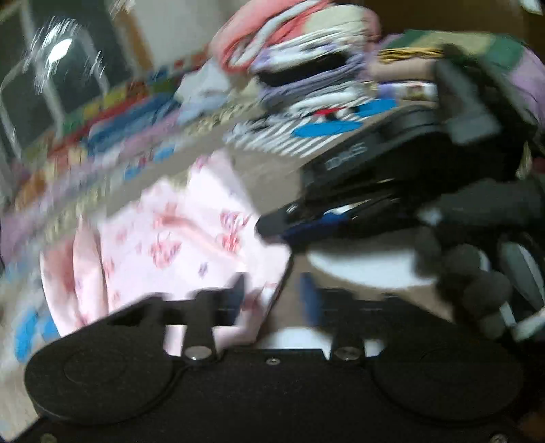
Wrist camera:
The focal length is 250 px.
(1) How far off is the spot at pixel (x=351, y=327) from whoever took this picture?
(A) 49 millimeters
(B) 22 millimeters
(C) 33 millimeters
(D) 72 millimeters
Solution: D
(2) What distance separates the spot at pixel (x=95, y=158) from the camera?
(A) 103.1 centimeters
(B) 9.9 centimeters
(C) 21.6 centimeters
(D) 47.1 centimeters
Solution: A
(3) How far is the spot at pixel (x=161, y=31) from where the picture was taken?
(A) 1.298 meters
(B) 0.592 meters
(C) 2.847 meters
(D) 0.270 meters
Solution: A
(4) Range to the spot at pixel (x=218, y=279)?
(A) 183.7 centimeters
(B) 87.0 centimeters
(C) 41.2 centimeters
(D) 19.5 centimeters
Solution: D
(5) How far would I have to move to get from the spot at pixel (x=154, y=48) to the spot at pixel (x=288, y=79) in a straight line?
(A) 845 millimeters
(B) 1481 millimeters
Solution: B
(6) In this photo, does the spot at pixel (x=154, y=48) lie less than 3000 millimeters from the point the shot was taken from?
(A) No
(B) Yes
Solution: B
